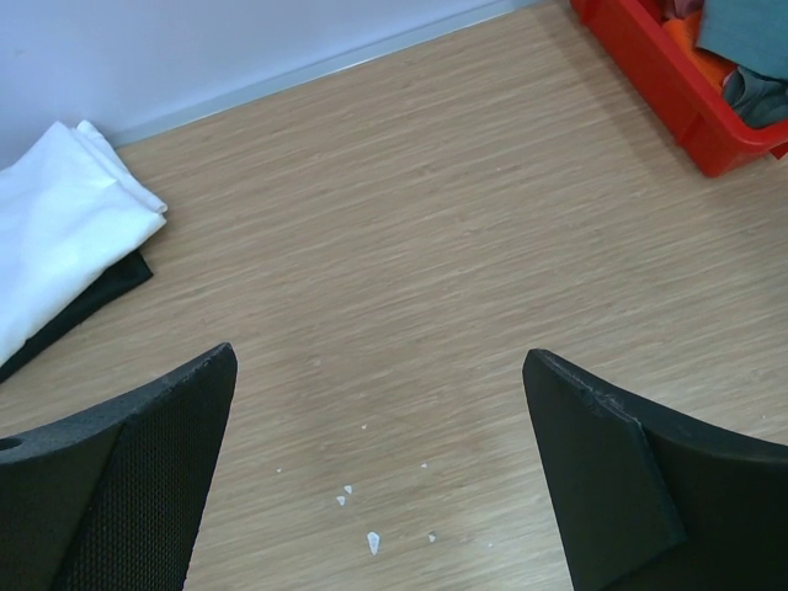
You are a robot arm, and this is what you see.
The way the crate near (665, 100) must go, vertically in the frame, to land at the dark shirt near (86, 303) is down.
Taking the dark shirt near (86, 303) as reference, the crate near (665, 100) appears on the right side in the photo.
